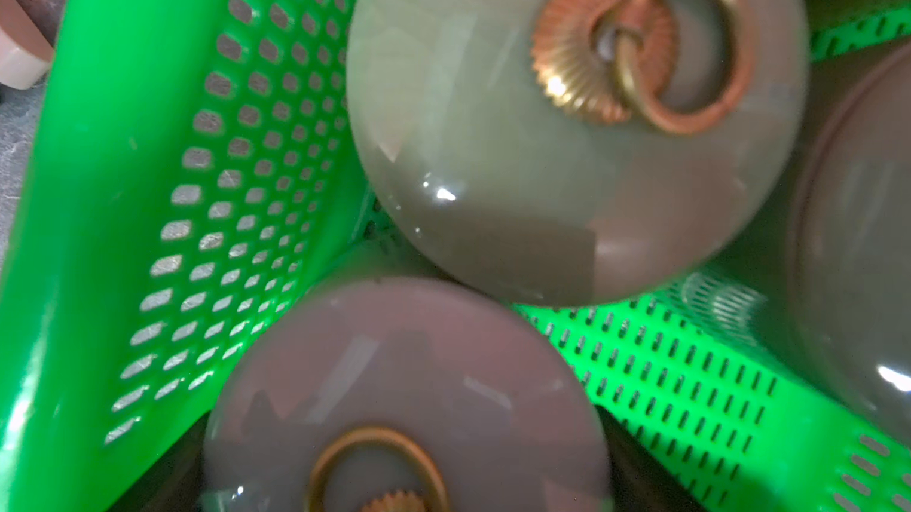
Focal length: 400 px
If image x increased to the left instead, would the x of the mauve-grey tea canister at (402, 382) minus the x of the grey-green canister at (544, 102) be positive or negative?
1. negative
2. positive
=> 2
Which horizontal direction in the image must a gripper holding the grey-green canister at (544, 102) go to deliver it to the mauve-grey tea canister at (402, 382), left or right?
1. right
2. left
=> 2
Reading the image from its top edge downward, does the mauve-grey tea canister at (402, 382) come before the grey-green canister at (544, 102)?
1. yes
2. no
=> 2
